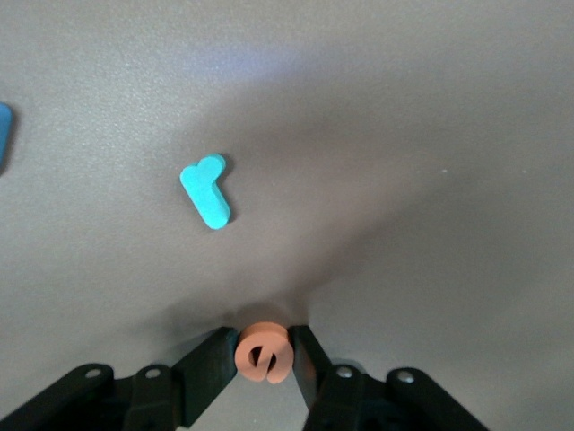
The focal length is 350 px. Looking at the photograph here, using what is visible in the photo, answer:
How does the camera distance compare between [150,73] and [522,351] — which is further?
[522,351]

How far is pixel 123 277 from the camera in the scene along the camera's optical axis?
0.141m

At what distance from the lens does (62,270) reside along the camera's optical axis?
0.455 ft

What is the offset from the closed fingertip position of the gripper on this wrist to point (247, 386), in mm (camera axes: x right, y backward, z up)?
(-9, 6, -18)

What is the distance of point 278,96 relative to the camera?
0.411ft

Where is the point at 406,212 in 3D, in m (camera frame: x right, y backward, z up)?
(0.047, -0.139, 0.002)

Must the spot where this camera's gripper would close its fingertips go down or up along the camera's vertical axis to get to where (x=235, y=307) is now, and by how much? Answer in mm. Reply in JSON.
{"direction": "up", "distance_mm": 21}

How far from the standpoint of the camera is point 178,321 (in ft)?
0.484

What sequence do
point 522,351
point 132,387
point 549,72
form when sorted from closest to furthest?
point 132,387, point 549,72, point 522,351

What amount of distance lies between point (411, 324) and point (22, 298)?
0.539 feet

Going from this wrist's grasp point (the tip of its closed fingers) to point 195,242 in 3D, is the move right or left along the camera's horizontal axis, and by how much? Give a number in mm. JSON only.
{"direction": "left", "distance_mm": 26}

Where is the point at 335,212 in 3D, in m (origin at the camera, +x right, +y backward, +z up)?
(0.018, -0.138, 0.002)

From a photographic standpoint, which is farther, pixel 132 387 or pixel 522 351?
pixel 522 351

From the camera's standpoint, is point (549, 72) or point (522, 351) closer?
point (549, 72)

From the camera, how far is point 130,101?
4.84 inches

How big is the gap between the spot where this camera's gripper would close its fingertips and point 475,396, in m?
0.105

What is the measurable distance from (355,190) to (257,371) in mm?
86

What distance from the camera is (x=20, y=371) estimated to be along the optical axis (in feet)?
0.492

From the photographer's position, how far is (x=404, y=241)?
0.468 feet

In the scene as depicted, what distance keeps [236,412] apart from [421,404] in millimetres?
99

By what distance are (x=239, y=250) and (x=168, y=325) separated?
4.6 centimetres

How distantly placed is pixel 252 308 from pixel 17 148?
0.107m

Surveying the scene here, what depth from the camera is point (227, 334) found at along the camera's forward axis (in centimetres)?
14.5

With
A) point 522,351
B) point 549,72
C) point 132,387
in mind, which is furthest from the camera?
point 522,351

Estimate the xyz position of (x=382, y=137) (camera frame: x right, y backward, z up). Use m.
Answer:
(0.035, -0.131, 0.030)

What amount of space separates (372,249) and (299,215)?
3.4cm

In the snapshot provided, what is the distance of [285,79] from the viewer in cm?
12.4
